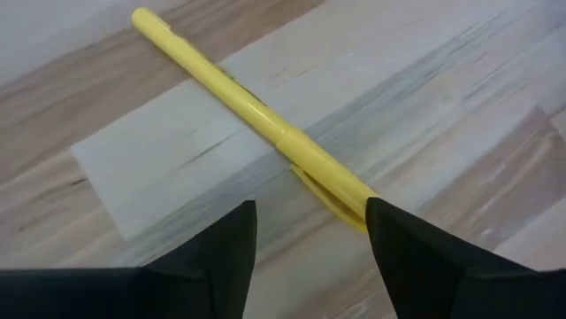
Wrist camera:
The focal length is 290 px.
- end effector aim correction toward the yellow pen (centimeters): 0.9 to the right and 0.7 up
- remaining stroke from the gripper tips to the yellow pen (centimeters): 1.4
